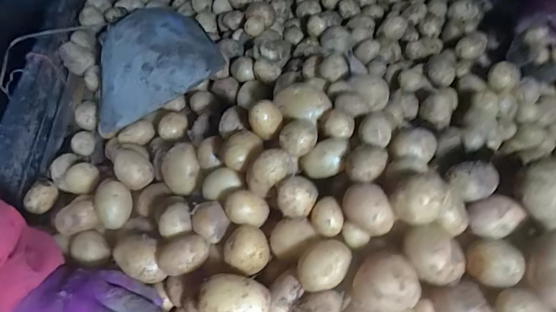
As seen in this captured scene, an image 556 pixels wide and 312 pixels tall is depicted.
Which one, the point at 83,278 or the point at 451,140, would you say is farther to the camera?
the point at 451,140

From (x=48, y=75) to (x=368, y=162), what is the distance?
0.577 metres

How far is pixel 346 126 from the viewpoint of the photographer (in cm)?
40.4

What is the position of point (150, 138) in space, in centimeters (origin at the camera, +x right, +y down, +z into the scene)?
(-17.4, -2.4, 54.3)

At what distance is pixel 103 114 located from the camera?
0.547 metres

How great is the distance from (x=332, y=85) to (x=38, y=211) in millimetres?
402

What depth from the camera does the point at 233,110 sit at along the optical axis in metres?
0.447

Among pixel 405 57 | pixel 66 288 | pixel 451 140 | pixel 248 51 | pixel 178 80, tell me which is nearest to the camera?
pixel 66 288

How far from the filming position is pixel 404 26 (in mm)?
678

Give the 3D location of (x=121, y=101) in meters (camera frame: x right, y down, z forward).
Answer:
(-0.212, -0.074, 0.540)

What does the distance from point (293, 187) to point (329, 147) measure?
0.193ft

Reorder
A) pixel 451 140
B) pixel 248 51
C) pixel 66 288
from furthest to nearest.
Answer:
pixel 248 51
pixel 451 140
pixel 66 288

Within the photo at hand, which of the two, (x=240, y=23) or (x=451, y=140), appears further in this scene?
(x=240, y=23)

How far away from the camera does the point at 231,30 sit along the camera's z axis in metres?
0.654

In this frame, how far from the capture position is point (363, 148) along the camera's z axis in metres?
0.366

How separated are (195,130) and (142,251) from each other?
0.551 feet

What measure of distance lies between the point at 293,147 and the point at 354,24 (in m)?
0.437

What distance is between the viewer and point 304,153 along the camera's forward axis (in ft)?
1.263

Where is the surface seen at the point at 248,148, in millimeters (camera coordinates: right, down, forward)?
(-30, -8, 404)

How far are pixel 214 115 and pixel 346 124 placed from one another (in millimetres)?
174

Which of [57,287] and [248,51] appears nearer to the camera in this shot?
[57,287]

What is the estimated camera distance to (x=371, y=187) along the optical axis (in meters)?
0.341

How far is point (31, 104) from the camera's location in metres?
0.595
